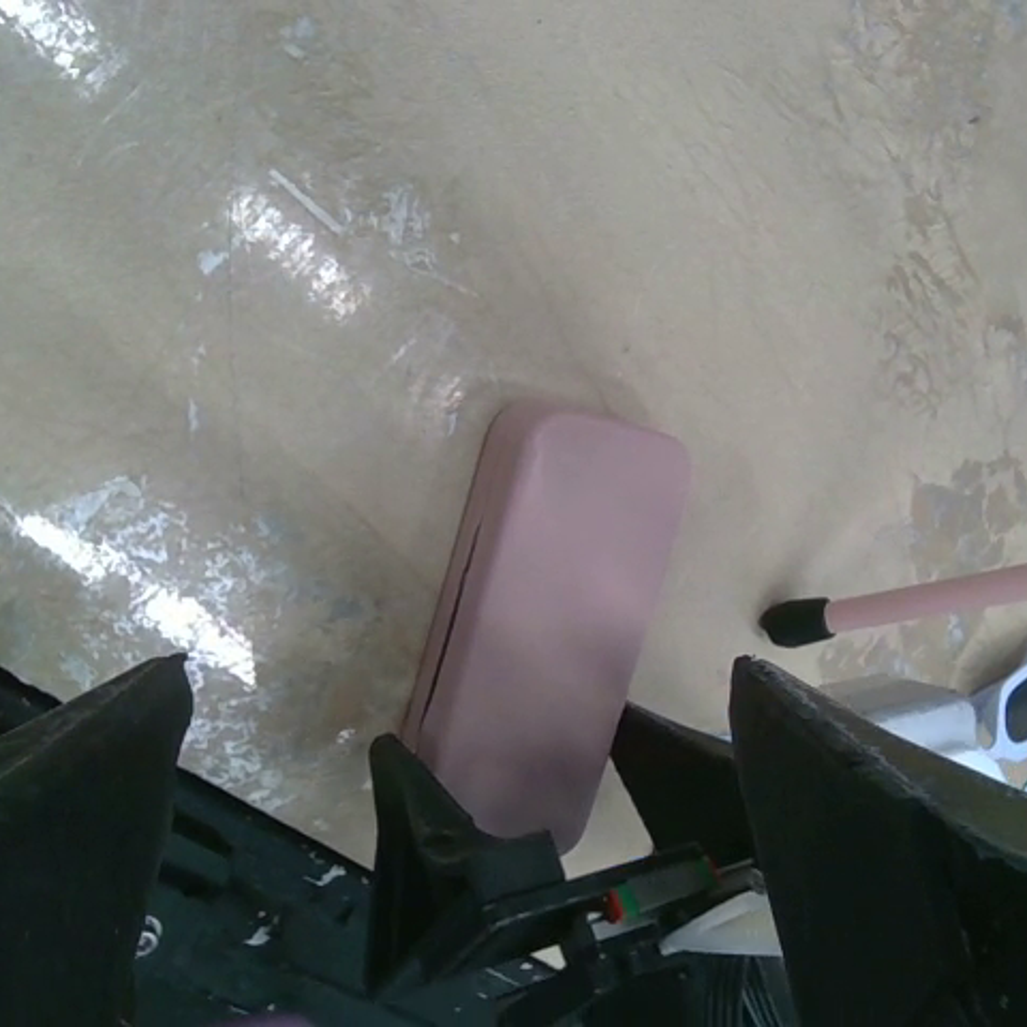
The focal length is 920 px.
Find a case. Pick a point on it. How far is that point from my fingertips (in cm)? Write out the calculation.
Where the fingertips would meet: at (458, 672), depth ~ 14.8 cm
Case: at (458, 675), depth ~ 30.1 cm
Forward = object depth - fingertip depth = 30.1 - 14.8 = 15.3 cm
Right of the fingertips ~ -0.8 cm
Down from the fingertips ~ 2.6 cm
Straight-line distance = sqrt(forward**2 + right**2 + down**2) = sqrt(15.3**2 + (-0.8)**2 + 2.6**2) = 15.5 cm
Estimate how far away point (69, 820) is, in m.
0.104
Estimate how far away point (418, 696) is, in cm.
32.3
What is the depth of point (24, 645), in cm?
26.6
